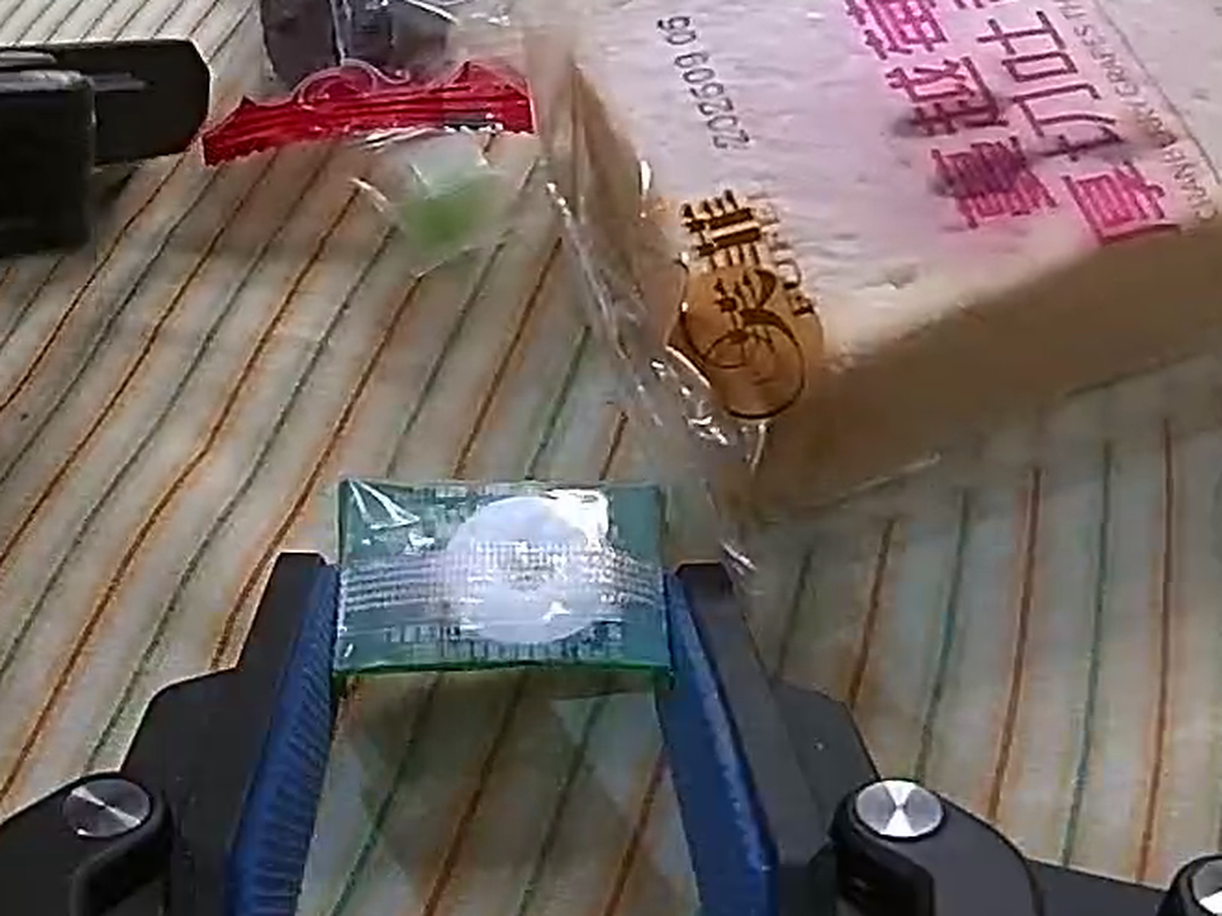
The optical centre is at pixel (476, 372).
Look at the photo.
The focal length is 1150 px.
Along the camera axes (x forward, y right, z up), how far is the green packet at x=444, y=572 from the camera in each direction? Give signed values in millimetres.
(108, -4, -26)
